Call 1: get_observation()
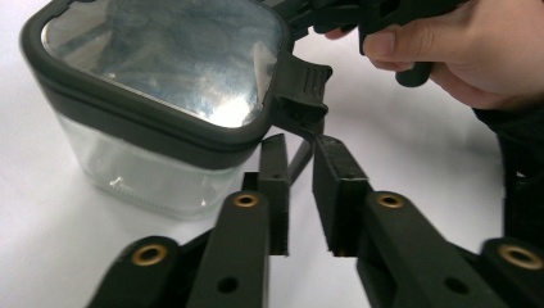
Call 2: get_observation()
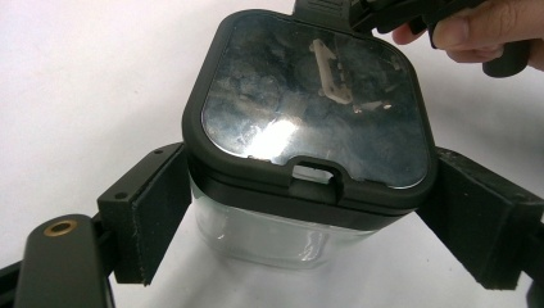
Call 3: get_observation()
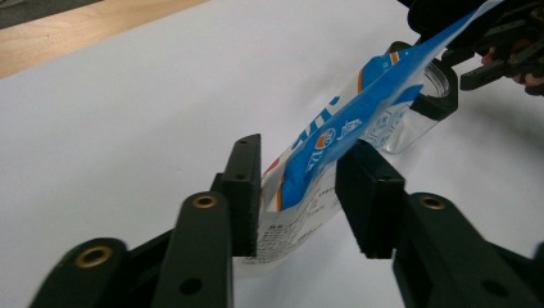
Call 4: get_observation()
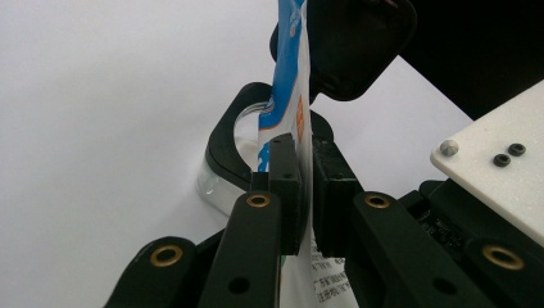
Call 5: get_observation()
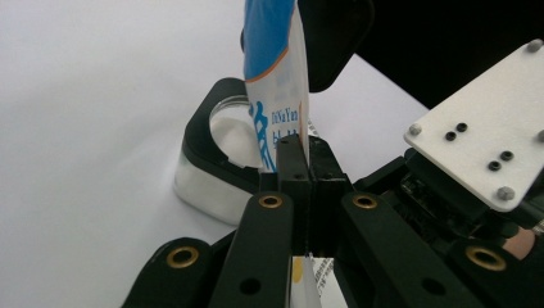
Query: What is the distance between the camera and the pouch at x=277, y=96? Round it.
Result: ~13 cm.
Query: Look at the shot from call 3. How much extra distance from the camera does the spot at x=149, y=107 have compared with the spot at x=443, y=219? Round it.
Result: ~19 cm.
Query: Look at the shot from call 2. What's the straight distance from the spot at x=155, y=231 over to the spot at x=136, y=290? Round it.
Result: ~7 cm.
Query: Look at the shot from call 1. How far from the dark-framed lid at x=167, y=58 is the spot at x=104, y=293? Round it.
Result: ~7 cm.
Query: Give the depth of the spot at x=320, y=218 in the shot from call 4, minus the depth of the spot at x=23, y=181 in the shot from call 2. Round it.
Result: -6 cm.
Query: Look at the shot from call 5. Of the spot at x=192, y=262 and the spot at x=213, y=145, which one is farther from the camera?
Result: The spot at x=213, y=145.
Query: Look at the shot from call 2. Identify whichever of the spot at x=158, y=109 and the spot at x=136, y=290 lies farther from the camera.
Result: The spot at x=158, y=109.
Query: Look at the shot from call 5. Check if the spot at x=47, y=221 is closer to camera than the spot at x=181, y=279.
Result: Nope.
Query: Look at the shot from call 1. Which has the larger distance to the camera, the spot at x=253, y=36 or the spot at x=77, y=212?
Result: The spot at x=77, y=212.
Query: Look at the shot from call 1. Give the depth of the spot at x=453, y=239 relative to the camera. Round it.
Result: ~21 cm.
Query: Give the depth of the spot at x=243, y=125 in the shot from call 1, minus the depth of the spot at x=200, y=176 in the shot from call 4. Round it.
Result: -15 cm.
